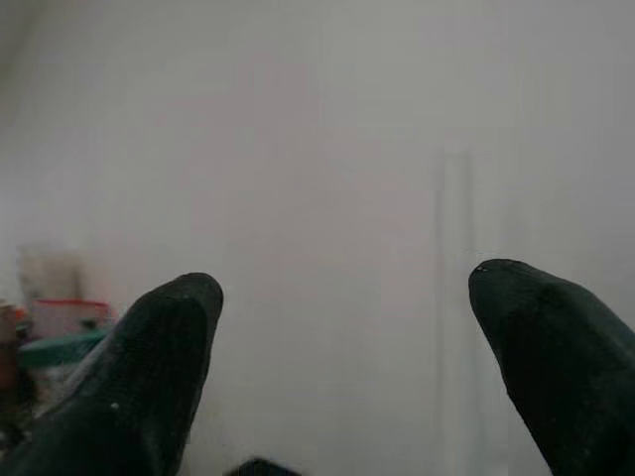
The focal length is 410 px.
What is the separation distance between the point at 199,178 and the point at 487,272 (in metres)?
0.781

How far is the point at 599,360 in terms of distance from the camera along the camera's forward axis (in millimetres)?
62

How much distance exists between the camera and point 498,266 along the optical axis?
0.094m

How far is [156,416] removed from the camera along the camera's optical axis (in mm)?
63

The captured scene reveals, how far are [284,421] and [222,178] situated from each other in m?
0.486

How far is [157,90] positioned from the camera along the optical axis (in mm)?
839

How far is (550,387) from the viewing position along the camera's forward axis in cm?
7.0

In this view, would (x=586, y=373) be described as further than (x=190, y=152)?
No

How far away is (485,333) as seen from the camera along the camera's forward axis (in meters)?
0.094

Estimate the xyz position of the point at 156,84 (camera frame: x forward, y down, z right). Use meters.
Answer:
(0.838, -0.314, -0.341)

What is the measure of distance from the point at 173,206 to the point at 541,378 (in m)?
0.854

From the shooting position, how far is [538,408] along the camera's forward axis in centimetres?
7.4

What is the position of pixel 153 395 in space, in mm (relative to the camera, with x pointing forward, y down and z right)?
(63, 25, -26)

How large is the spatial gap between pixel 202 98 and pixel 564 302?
0.832 m

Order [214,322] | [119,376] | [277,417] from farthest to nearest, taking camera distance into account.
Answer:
[277,417]
[214,322]
[119,376]

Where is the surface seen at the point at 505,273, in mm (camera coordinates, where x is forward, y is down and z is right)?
(89, 8, 41)

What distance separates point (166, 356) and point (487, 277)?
7.1 cm

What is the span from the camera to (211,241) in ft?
2.656

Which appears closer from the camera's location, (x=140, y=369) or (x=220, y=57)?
(x=140, y=369)

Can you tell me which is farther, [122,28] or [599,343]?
[122,28]

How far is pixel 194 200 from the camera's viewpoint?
0.822 meters

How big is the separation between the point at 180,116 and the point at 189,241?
10.07 inches

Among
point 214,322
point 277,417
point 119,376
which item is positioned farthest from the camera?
point 277,417
